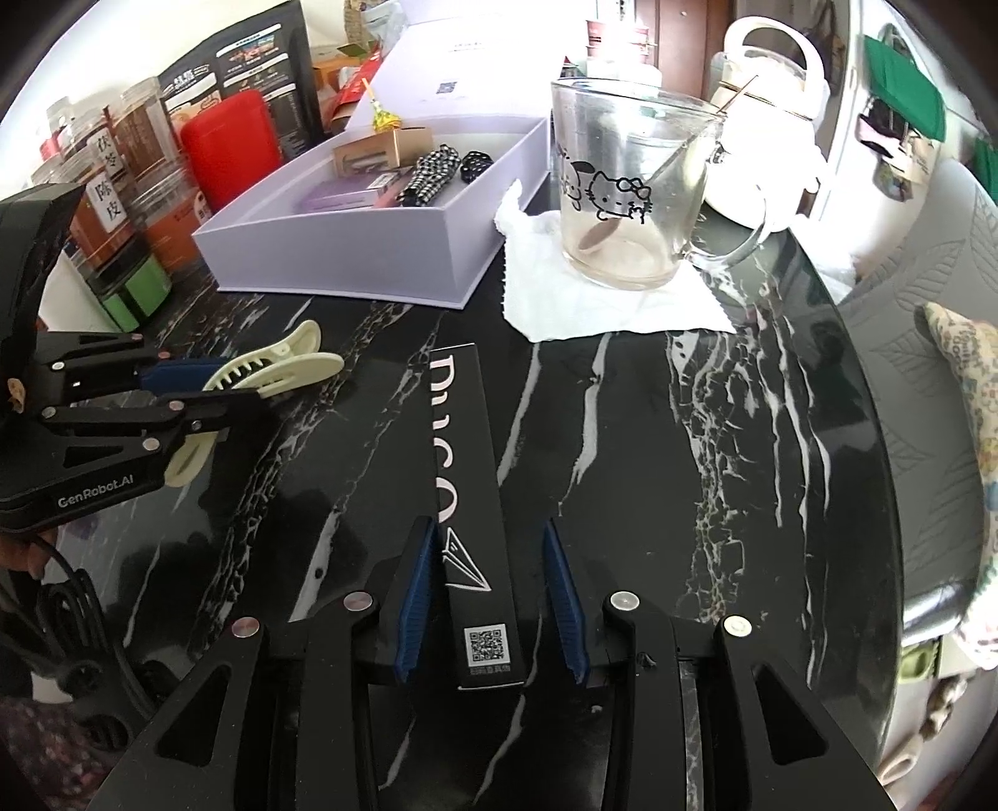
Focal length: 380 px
I'm curious how wide the long black box marked PUCO is.
A. 1.8 cm
B. 3.0 cm

A. 1.8 cm

the depth at the white napkin?
A. 28.9 cm
B. 44.6 cm
C. 18.7 cm
D. 12.1 cm

C. 18.7 cm

What is the distance between the long black box marked PUCO at (468, 493) and the white napkin at (599, 300), measured point to point?
A. 6.4 cm
B. 18.5 cm
C. 13.0 cm
D. 9.1 cm

C. 13.0 cm

